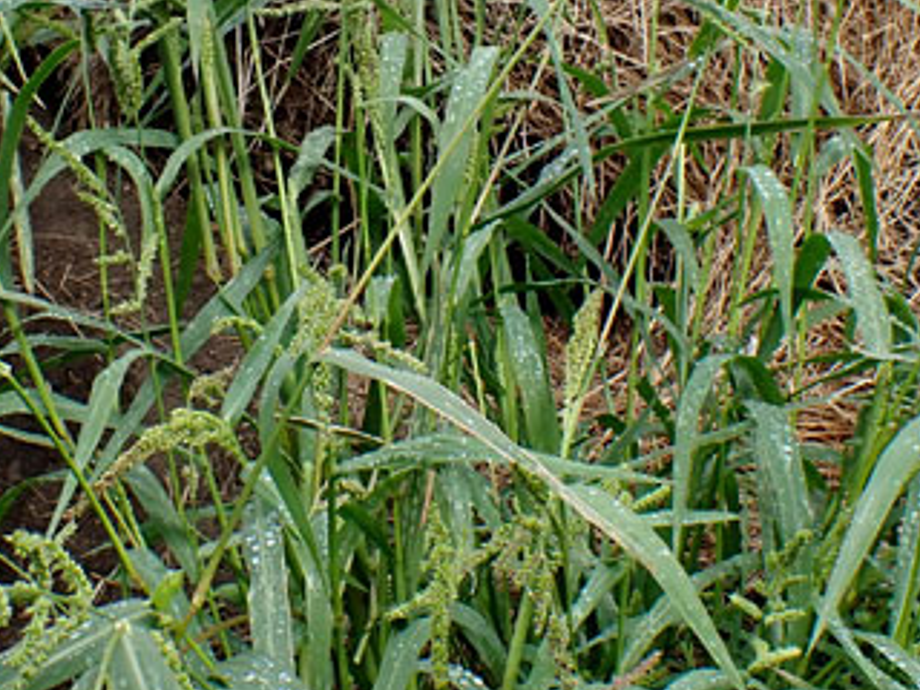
the green grass blade @ 564,493 observed depth = 1.049 m
